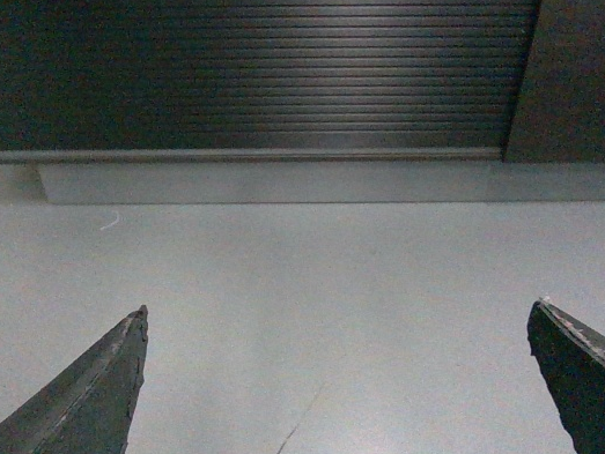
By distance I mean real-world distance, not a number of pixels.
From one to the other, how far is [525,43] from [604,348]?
113.8cm

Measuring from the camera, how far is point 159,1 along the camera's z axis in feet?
3.232

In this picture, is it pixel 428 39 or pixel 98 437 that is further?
pixel 428 39

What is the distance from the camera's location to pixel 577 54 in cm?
103.8

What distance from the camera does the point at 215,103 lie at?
1109mm

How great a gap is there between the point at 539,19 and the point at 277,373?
918 mm

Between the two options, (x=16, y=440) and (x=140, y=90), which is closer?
(x=16, y=440)

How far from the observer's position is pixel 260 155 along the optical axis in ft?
3.872

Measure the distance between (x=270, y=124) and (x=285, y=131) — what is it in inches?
1.62

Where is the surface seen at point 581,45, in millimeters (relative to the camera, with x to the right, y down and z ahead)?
(614, -401, 1027)

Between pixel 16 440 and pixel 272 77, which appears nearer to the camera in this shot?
pixel 16 440

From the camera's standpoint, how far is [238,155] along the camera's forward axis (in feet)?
3.871

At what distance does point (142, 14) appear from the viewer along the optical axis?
3.280ft

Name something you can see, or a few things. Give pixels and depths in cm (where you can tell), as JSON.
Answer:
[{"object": "checkout", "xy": [246, 42], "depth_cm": 103.6}, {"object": "darker plain panel", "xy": [594, 46]}]

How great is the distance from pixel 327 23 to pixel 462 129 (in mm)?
418

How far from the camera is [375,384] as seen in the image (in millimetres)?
800

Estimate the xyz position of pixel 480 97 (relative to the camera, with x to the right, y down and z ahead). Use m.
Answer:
(0.422, -0.309, 1.105)

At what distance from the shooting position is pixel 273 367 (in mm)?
827
